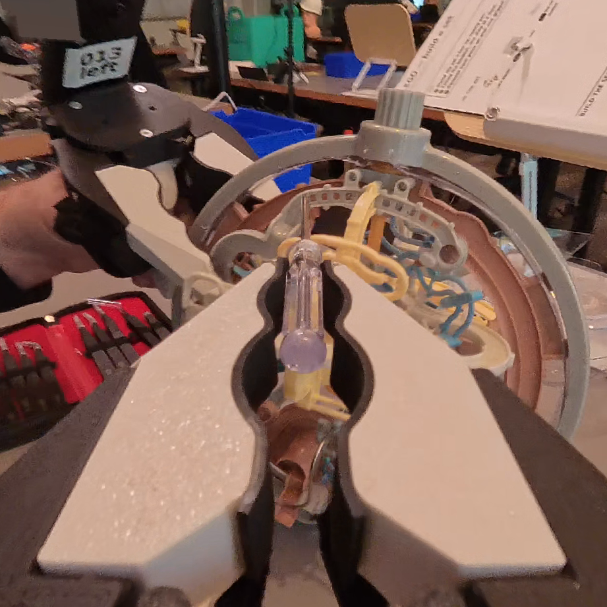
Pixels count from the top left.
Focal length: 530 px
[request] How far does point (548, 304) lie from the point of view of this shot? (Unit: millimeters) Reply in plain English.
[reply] Point (548, 304) appears at a camera distance of 209 mm.
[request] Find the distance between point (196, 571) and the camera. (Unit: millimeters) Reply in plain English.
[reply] The distance from the camera to point (196, 571) comes out to 66 mm.
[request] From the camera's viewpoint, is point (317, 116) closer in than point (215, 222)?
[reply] nope
